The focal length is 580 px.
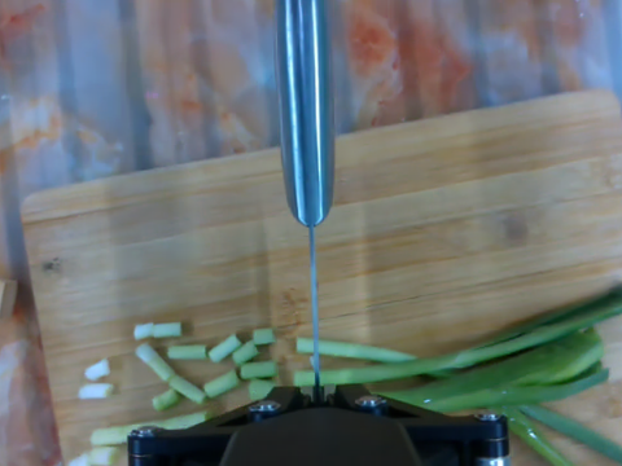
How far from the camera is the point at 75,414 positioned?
32.6 cm

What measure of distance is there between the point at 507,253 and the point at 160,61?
0.750 ft

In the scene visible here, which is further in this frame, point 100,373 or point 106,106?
point 106,106

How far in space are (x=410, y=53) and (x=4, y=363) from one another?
0.978ft

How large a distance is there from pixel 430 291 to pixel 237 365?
0.374ft

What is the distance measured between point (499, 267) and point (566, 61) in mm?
128

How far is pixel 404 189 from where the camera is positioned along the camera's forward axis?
32.5cm

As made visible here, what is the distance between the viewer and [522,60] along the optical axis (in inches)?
13.45

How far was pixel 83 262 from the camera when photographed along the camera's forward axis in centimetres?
32.9

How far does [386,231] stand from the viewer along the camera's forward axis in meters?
0.325

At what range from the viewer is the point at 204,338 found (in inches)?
12.79

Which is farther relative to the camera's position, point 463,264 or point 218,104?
point 218,104

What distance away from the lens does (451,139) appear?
1.068 feet

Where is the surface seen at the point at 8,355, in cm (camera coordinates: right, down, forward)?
(-17.7, 7.2, 34.6)

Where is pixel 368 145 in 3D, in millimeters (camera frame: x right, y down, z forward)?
(32, -49, 328)

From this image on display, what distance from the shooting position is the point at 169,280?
327mm

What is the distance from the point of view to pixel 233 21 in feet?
1.144

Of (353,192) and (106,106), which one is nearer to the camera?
(353,192)

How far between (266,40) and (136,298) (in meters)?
0.167

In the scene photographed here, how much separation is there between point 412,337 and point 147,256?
6.07 inches

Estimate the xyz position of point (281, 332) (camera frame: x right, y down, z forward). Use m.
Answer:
(-0.016, 0.055, 0.324)
